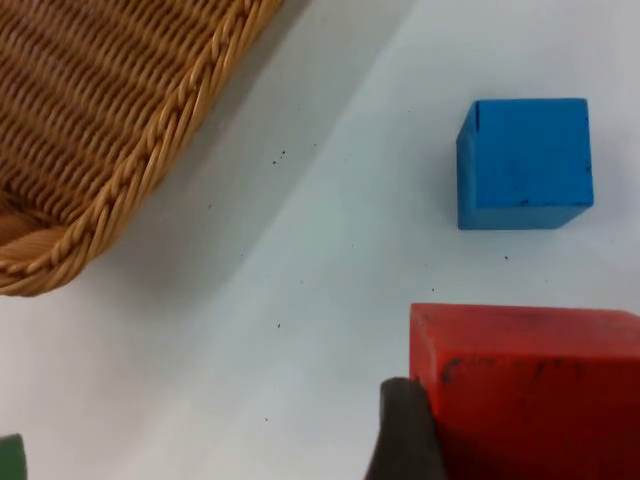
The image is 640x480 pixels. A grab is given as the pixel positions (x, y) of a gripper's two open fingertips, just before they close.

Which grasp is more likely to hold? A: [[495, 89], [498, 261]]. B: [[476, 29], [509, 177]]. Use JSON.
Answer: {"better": "A", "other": "finger_hits_object"}

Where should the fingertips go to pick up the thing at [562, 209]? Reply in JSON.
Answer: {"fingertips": [[433, 132], [600, 218]]}

